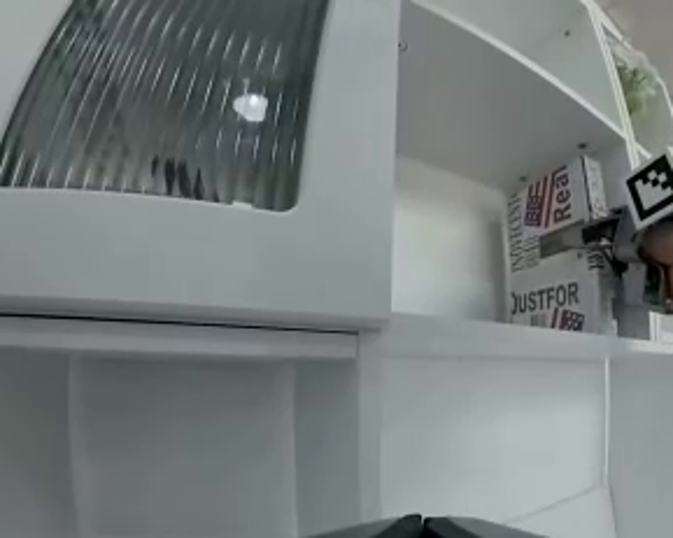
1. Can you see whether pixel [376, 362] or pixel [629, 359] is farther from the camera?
Pixel [629, 359].
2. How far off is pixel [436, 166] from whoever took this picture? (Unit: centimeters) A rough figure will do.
Roughly 58 centimetres.
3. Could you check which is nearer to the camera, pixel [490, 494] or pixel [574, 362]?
Pixel [490, 494].
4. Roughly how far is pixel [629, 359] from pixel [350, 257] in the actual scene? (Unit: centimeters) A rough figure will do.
Roughly 72 centimetres.
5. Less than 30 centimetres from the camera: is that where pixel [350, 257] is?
Yes.
